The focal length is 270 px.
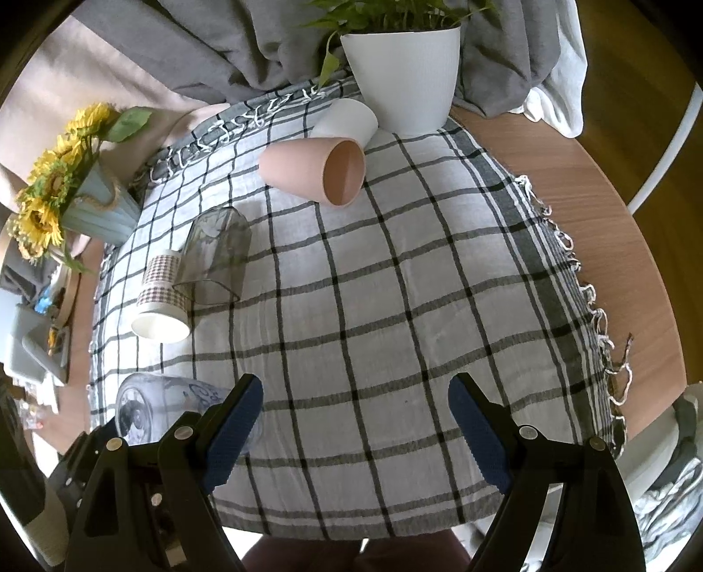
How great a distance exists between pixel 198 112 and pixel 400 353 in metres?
0.572

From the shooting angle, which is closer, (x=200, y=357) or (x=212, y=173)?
(x=200, y=357)

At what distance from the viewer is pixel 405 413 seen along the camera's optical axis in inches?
7.71

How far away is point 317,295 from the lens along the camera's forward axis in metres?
0.253

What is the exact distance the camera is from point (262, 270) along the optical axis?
27.9 cm

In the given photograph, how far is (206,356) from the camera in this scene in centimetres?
25.5

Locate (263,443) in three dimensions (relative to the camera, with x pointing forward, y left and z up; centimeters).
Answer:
(20.8, 8.1, -14.1)

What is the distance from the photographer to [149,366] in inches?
10.59

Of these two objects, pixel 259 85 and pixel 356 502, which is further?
pixel 259 85

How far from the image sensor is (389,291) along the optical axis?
0.239 metres

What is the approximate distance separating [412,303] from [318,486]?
18.0 centimetres

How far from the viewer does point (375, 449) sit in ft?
0.620

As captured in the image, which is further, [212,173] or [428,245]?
[212,173]

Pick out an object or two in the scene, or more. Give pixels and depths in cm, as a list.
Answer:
- white cup [347,121]: 27.3 cm
- checked cloth [395,287]: 23.9 cm

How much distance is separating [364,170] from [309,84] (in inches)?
9.94

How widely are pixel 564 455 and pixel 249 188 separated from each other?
1.305 feet

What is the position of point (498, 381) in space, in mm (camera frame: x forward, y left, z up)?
(188, -119, -76)

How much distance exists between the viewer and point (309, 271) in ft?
0.872
